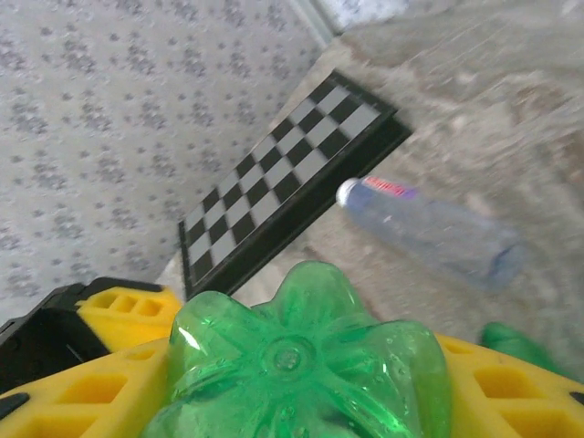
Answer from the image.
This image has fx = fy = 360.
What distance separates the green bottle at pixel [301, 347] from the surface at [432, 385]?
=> approx 26 mm
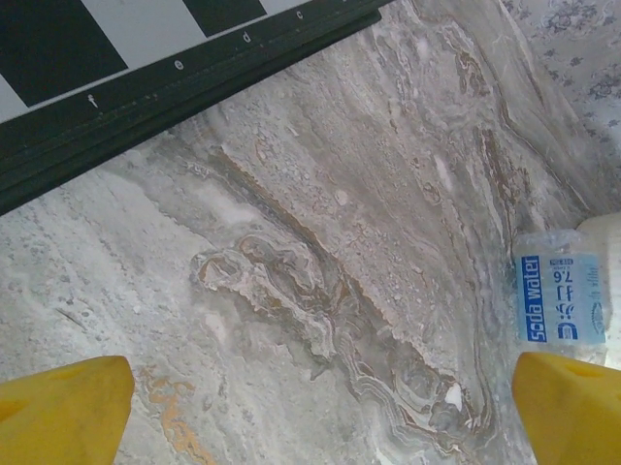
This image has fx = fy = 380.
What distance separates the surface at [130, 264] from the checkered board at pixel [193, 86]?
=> approx 87 mm
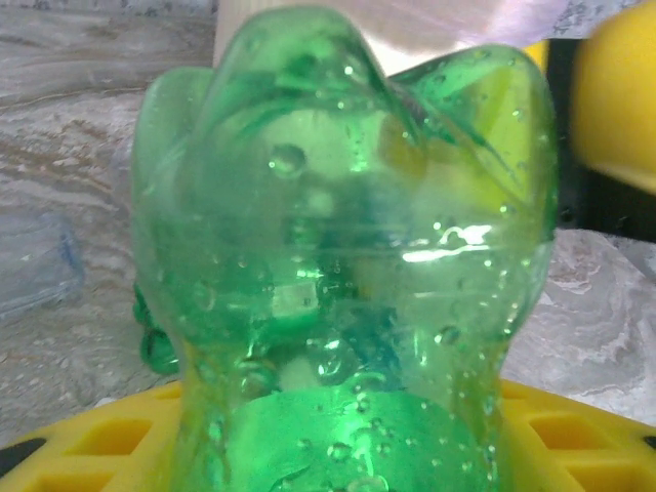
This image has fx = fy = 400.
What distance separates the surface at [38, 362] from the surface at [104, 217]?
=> approx 109 mm
